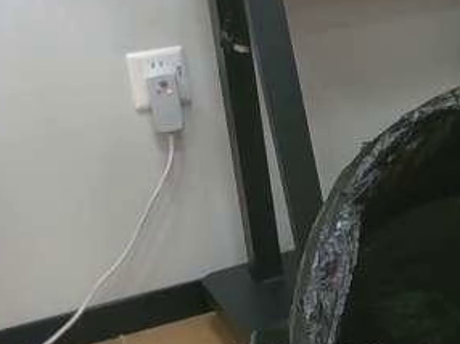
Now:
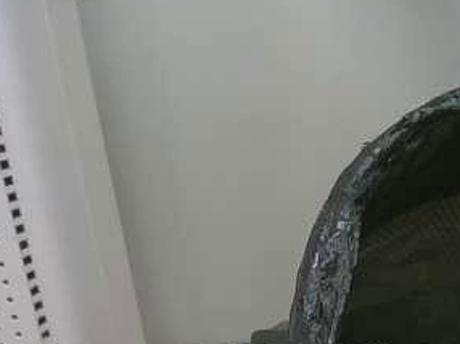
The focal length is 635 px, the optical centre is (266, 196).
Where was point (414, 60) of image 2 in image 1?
[109, 5]
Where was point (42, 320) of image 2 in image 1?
out of view
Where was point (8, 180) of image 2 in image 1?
out of view
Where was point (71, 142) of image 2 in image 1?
out of view
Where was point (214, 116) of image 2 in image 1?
out of view
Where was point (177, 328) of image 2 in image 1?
out of view
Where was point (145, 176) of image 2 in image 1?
out of view
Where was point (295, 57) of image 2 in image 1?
out of view
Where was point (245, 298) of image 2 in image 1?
out of view
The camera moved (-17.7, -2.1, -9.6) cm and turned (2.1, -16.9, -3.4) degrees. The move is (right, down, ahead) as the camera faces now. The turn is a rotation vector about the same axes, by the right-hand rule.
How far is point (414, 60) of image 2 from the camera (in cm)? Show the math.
Same point in image 1: (109, 5)
Lens distortion: small
Without the rotation = (109, 5) rotated by (-2.1, 16.9, 3.4) degrees = (310, 32)
Parallax in x = 310 - 414 = -104 px
Pixels from centre = 310 - 266 = 44 px
Depth = (focal length × move right - pixels from centre × move ahead) / parallax = (635 × (-17.7) - 44 × (-9.6)) / (-104) = (-11239.5 - (-422.4)) / (-104) = -10817.1 / (-104) = 104.0 cm
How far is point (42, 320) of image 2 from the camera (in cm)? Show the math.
Same point in image 1: out of view, so can't triangulate
Estimated depth ≈ 56.1 cm
